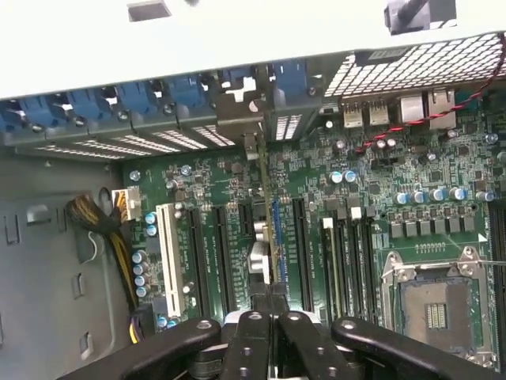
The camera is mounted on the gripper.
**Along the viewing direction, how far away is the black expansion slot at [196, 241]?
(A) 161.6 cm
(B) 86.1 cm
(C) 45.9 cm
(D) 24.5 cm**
D

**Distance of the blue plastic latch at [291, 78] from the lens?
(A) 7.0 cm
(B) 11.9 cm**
B

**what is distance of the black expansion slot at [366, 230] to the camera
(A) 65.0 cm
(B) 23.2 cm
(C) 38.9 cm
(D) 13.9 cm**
B

